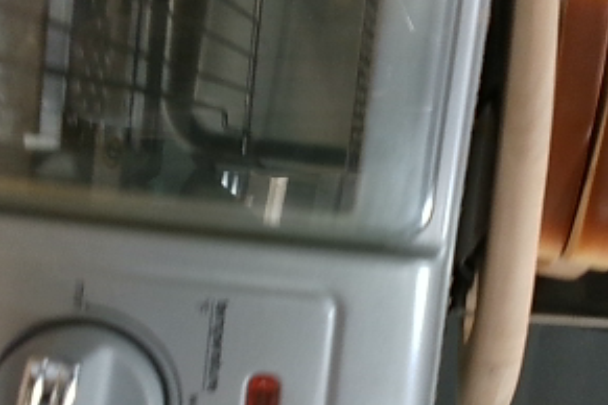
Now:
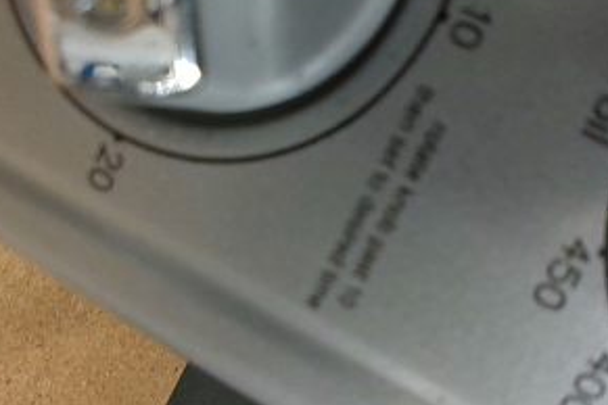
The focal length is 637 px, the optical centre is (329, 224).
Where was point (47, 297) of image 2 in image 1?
out of view
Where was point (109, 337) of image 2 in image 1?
out of view
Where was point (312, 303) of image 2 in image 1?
out of view
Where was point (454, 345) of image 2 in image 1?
out of view
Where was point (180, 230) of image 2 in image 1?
out of view
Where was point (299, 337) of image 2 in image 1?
out of view
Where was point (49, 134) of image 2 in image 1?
out of view
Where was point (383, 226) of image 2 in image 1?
out of view
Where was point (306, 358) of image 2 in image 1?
out of view
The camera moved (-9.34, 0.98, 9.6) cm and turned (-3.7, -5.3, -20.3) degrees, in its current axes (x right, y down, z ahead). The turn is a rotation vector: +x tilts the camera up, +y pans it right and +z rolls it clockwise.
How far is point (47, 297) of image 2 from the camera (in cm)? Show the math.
Match in image 1: out of view, so can't triangulate
Depth by eye ≈ 26.7 cm
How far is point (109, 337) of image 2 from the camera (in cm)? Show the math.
Match in image 1: out of view, so can't triangulate
Depth by eye ≈ 33.3 cm
